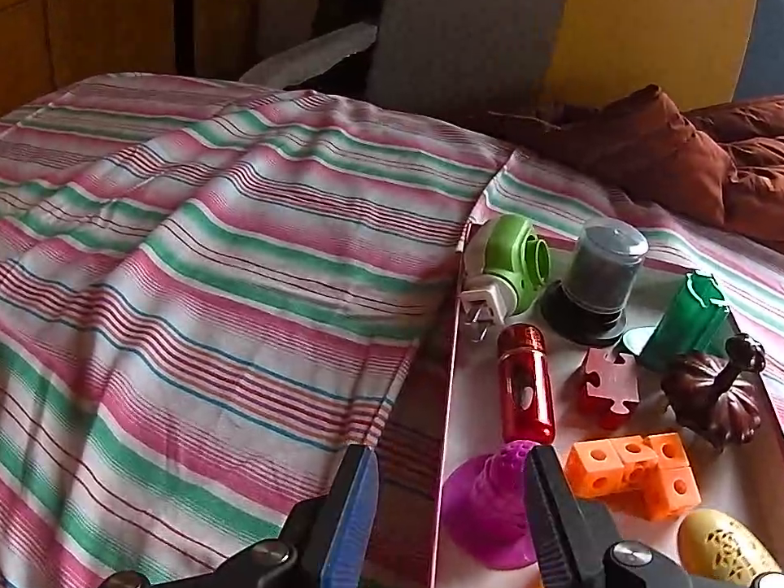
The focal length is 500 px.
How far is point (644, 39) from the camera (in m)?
0.82
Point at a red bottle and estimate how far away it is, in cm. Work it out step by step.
Position in the image: (521, 348)
Edge pixels: (500, 386), (551, 383)
Apparent size = √((551 − 500)² + (386 − 383)²) = 51 px
True size ≈ 2.5 cm
Distance = focal length × true size / apparent size = 500 × 2.5 / 51 = 24.5 cm
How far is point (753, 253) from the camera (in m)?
0.45
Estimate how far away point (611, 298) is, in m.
0.29
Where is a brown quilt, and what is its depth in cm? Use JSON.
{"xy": [778, 172], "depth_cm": 46.4}
